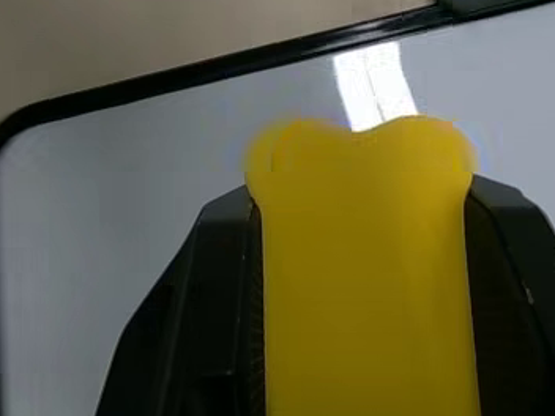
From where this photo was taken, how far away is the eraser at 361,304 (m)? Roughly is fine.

0.08 meters

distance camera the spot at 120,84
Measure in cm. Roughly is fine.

12 centimeters

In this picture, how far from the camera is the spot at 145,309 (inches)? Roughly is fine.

3 inches

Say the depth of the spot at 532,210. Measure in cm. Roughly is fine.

8 centimeters

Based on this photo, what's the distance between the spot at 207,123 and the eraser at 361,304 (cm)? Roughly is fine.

5 centimeters

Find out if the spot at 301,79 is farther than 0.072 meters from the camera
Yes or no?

Yes

